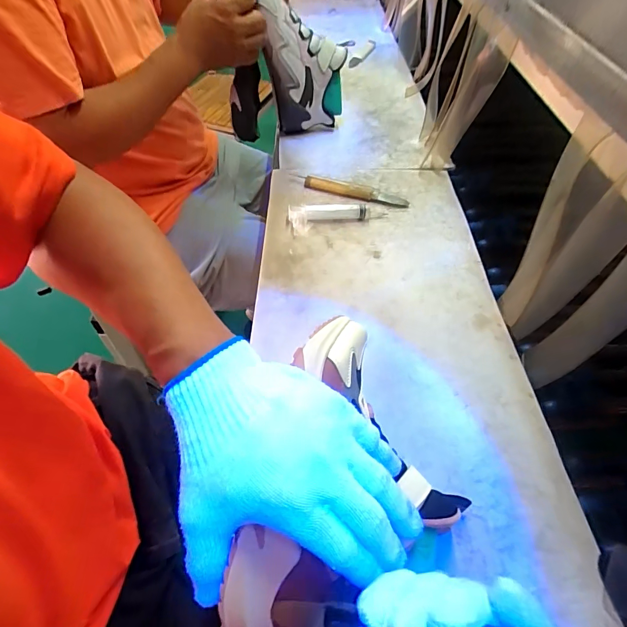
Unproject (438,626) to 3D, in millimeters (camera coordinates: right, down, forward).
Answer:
(64, 160, 200)

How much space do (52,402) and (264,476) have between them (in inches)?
8.47

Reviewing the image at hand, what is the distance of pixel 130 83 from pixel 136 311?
1.651 feet

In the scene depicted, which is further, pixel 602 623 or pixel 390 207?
pixel 390 207

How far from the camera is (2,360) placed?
270 millimetres

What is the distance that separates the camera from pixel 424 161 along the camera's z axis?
67.7 centimetres

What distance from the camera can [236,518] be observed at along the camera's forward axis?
0.237 meters

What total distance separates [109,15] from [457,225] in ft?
1.975

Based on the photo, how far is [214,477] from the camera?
0.767 ft

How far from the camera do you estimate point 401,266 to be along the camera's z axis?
0.525m

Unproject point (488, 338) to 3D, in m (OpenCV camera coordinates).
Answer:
(0.202, 0.028, 0.452)

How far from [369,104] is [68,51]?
570 mm

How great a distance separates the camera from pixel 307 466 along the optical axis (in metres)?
0.227

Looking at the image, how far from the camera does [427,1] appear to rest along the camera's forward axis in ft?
2.850

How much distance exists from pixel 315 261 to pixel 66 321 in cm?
71.4

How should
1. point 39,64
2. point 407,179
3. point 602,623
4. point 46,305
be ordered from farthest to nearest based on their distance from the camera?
point 46,305 → point 407,179 → point 39,64 → point 602,623

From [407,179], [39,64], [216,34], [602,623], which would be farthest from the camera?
[407,179]

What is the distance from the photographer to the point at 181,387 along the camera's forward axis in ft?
0.829

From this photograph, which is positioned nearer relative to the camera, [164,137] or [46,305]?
[164,137]

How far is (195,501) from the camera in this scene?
24.0 centimetres

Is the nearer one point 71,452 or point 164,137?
point 71,452

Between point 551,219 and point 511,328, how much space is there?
0.433ft

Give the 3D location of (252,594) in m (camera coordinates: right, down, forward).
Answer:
(-0.037, 0.172, 0.240)
